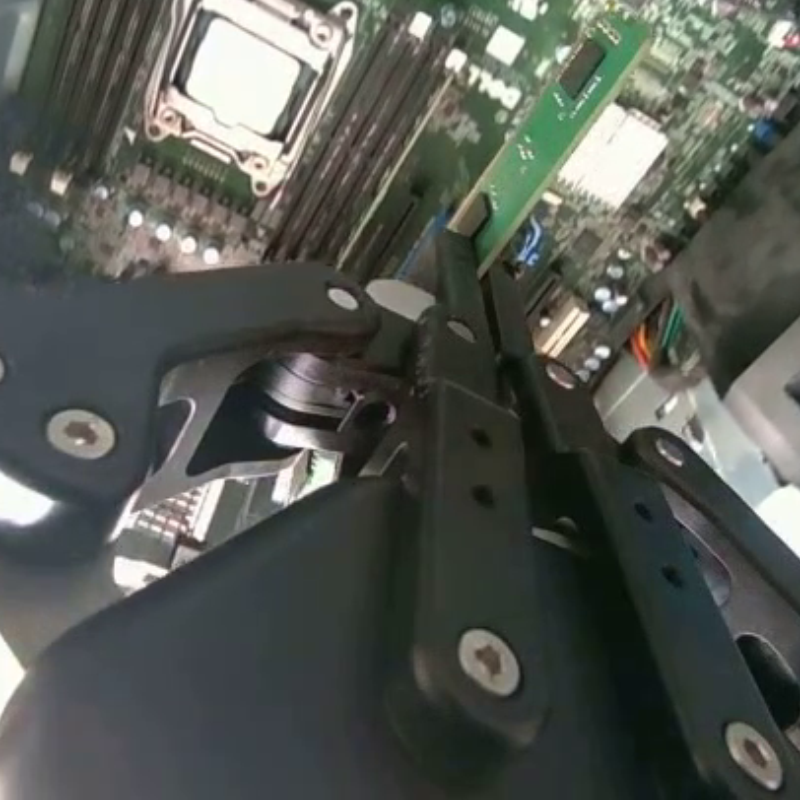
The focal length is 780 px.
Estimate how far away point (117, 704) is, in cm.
5.7
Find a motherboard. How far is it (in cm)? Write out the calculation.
Position in the image: (302, 52)
Opposite edges: (42, 10), (742, 156)
Apparent span = √((742 - 42)² + (156 - 10)²) = 715 px
True span ≈ 32.4 cm
Distance = focal length · true span / apparent span = 780 · 32.4 / 715 = 35.3 cm
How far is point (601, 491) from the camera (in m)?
0.097
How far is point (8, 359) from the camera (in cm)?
7.8
